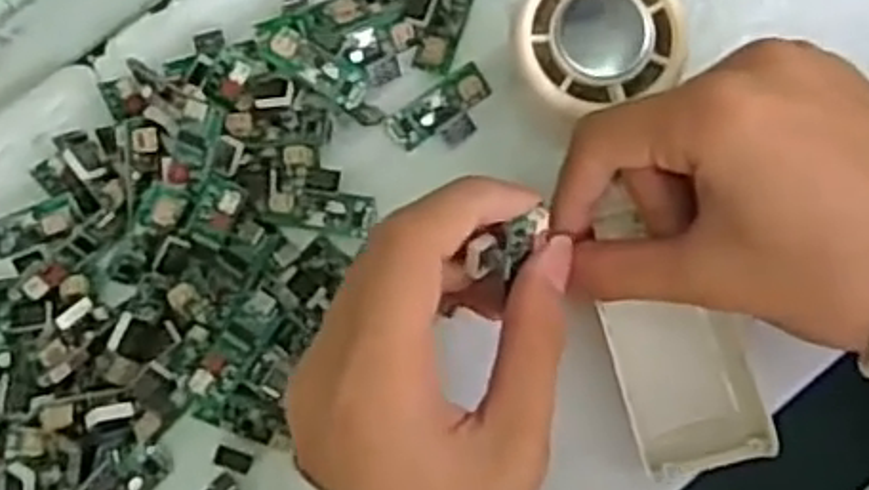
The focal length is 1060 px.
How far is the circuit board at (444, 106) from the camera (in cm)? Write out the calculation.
Opposite edges: (402, 147), (489, 83)
Physical size ≈ 3.9 cm
Size in the image = √((489 − 402)² + (147 − 83)²) = 108 px
Depth = focal length × physical size / size in the image = 1060 × 3.9 / 108 = 38.3 cm
